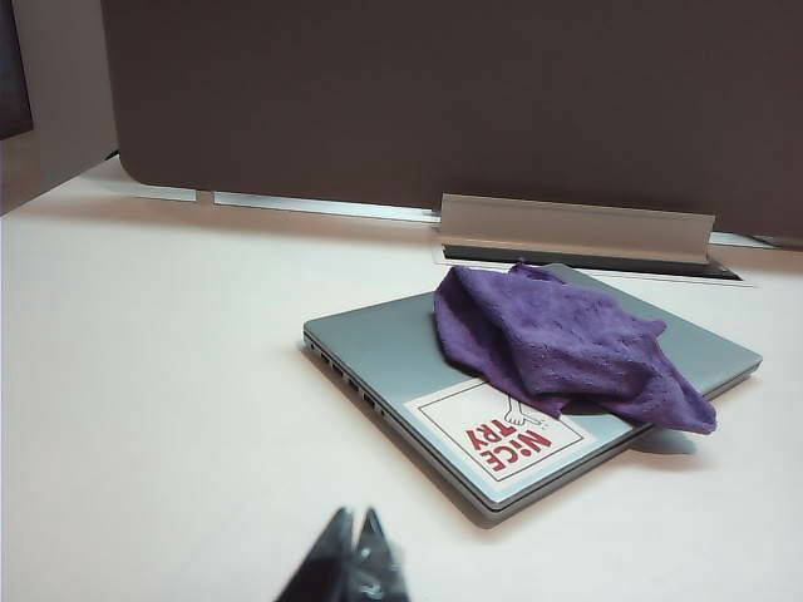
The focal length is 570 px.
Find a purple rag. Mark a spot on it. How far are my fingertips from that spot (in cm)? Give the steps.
Where the fingertips would meet: pixel (356, 530), depth ≈ 9.5 cm
Purple rag: pixel (553, 341), depth ≈ 40.2 cm
Ahead = object depth - fingertip depth = 40.2 - 9.5 = 30.7 cm
Right of the fingertips ≈ 10.9 cm
Down from the fingertips ≈ -1.0 cm
Distance = √(ahead² + right² + down²) = √(30.7² + 10.9² + (-1.0)²) = 32.6 cm
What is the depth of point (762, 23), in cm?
67.2
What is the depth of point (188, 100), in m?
0.71
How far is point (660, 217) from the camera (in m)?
0.77
